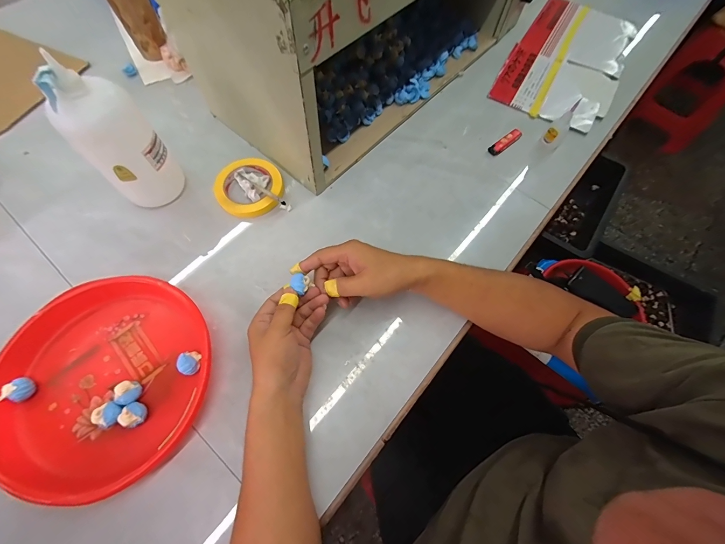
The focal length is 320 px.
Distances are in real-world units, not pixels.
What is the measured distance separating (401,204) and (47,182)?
58.6 cm

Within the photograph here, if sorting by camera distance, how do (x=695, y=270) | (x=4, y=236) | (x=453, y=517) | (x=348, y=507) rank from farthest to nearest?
(x=695, y=270) → (x=348, y=507) → (x=4, y=236) → (x=453, y=517)

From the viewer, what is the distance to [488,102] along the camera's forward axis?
62.8 cm

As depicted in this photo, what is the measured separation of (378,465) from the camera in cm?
65.7

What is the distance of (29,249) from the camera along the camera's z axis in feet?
1.57

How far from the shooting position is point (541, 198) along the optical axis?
0.54 m

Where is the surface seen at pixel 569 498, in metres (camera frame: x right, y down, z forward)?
(0.192, 0.210, 0.292)

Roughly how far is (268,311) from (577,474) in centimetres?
37.2

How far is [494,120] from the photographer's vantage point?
0.61 metres

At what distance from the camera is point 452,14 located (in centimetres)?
64.8

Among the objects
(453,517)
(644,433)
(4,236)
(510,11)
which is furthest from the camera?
(510,11)

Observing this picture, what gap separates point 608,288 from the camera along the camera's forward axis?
75.2cm

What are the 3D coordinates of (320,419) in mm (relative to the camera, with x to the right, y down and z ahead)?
(-53, 188, 402)

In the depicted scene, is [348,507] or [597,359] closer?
[597,359]

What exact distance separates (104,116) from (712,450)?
0.68 metres

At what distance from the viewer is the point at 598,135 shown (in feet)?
1.96

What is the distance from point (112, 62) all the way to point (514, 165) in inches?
32.85

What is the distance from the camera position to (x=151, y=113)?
23.01 inches

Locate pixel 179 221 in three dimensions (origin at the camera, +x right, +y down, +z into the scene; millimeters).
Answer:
(-306, -84, 527)

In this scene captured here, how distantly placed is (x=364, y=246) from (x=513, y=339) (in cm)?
24.5

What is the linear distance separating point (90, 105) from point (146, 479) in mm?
451

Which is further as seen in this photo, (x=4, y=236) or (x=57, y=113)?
(x=4, y=236)

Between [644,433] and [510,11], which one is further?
[510,11]
